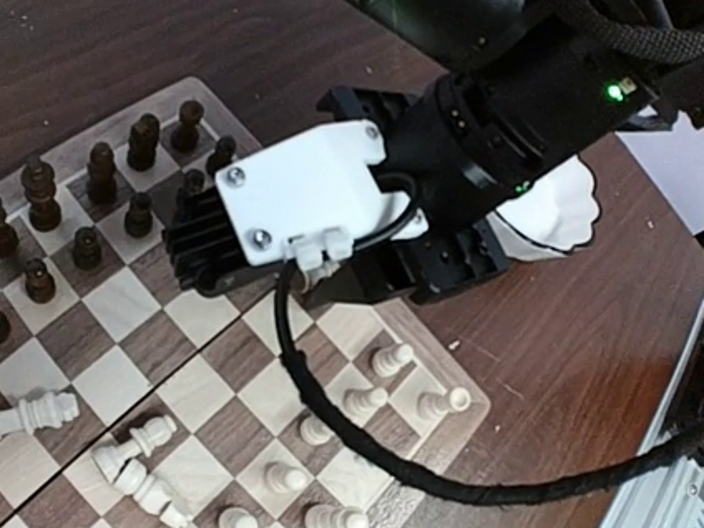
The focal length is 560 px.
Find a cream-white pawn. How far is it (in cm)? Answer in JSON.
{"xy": [435, 405], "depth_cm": 31.1}
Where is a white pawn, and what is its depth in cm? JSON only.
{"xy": [327, 522], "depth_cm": 26.5}
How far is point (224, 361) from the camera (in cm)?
27.6
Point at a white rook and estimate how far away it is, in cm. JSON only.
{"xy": [284, 477], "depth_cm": 26.5}
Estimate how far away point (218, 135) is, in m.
0.33
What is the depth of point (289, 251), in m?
0.18
